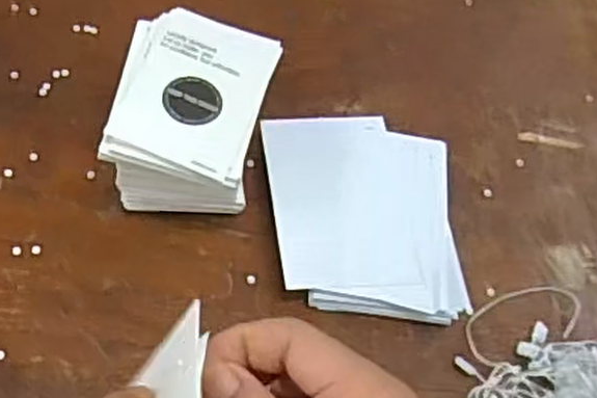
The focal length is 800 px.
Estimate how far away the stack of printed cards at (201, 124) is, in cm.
41.9
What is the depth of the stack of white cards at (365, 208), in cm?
42.2
